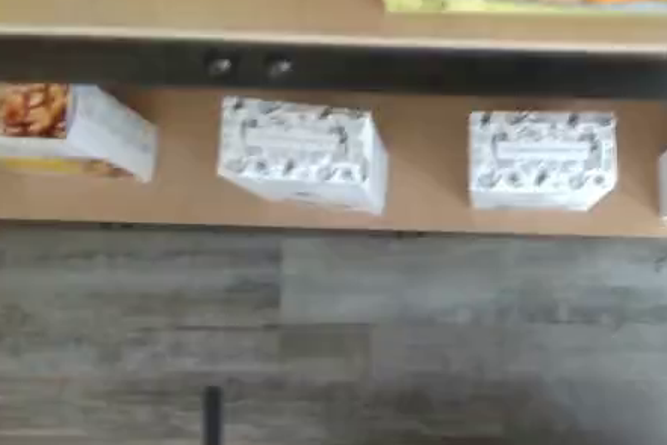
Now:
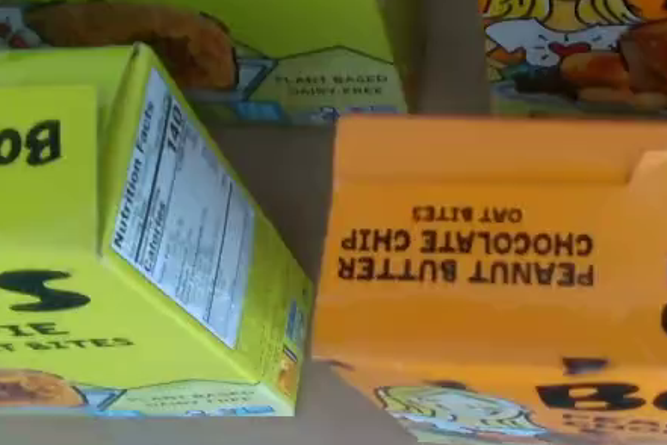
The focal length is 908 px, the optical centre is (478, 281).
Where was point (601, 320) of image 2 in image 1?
out of view
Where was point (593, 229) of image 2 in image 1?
out of view
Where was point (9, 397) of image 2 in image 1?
out of view
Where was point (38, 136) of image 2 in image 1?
out of view
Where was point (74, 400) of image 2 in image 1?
out of view
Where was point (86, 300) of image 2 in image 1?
out of view
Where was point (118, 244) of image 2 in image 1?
out of view
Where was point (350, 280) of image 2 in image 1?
out of view
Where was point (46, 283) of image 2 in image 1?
out of view
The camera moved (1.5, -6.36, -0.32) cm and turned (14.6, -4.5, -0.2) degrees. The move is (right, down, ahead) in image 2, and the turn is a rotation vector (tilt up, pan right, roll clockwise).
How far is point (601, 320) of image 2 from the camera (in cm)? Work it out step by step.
In image 1: out of view, so can't triangulate
Estimated depth ≈ 16.2 cm
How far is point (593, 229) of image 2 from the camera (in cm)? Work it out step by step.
In image 1: out of view, so can't triangulate
Estimated depth ≈ 16.5 cm
